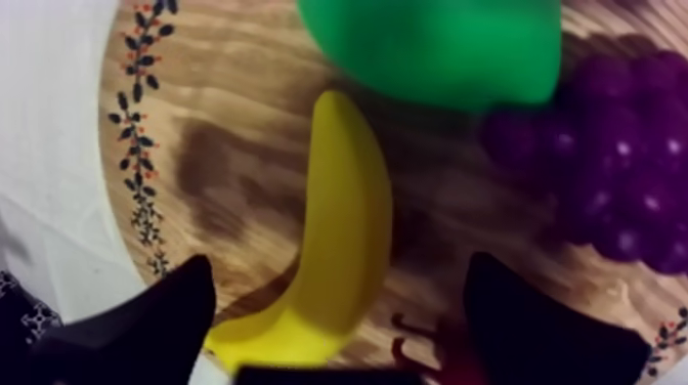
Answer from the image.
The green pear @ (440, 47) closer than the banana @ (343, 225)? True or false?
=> true
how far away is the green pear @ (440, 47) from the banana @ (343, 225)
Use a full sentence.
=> The actual distance between the banana @ (343, 225) and the green pear @ (440, 47) is close to 65 mm.
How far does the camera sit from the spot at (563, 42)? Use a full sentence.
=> The estimated depth of the spot at (563, 42) from the camera is 111 mm.
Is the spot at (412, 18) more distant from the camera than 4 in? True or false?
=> false
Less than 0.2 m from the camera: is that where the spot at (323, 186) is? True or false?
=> true
